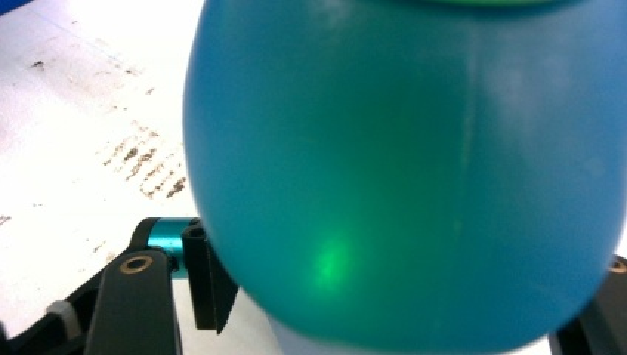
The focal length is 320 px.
**Of the surface at x=93, y=46 and the surface at x=132, y=139, which is a longer way from the camera? Reply in plain English.**
Of the surface at x=93, y=46 and the surface at x=132, y=139, the more remote from the camera is the surface at x=93, y=46.

**Tell me which of the surface at x=123, y=42 and the surface at x=73, y=138 sits nearer to the lens. Reply in plain English.**
The nearer to the camera, of the surface at x=123, y=42 and the surface at x=73, y=138, is the surface at x=73, y=138.

**Which one is closer to the lens, the surface at x=241, y=320 or the surface at x=80, y=82, in this image? Reply in plain English.**
Depth-wise, of the surface at x=241, y=320 and the surface at x=80, y=82, the nearer is the surface at x=241, y=320.

**What's the z-distance of the surface at x=145, y=59 from the camera in centimeters? Reply in plain English.**
Measured from the camera, the surface at x=145, y=59 is 27.2 cm away.

**Distance between the surface at x=93, y=46 and the surface at x=123, y=42 please
(Unit: centimeters) Reply in plain English.**
The real-world distance between the surface at x=93, y=46 and the surface at x=123, y=42 is approximately 2.5 cm.

